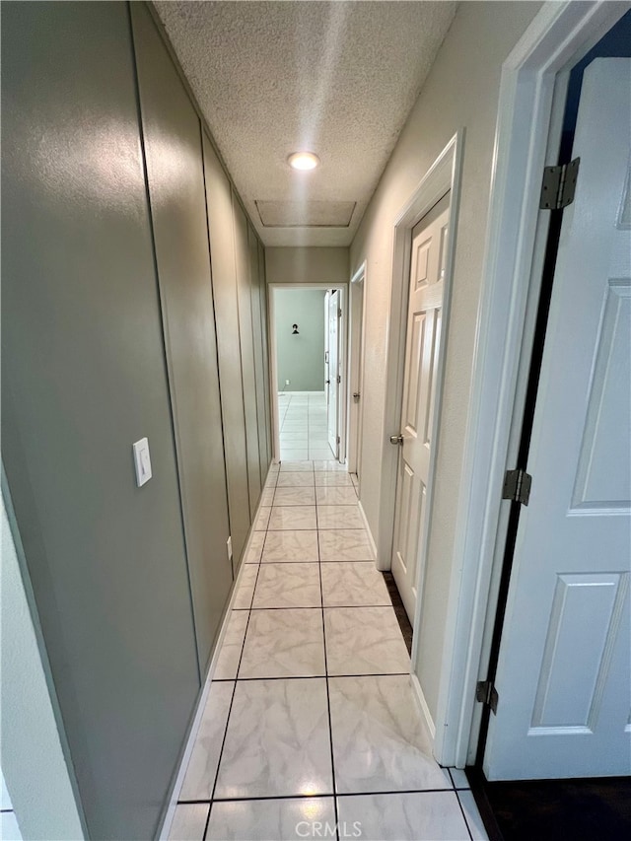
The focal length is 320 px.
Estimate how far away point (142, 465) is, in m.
0.937
